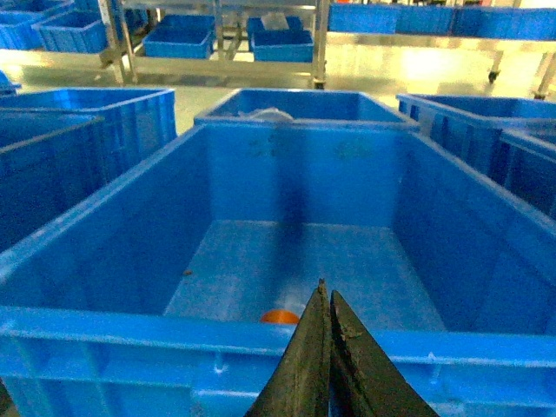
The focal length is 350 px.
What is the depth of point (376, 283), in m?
0.439
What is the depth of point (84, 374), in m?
0.141
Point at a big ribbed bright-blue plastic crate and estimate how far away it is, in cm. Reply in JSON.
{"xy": [346, 109], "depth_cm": 92.4}
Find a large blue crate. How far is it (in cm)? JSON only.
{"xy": [466, 123], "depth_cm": 59.6}
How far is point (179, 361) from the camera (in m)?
0.136
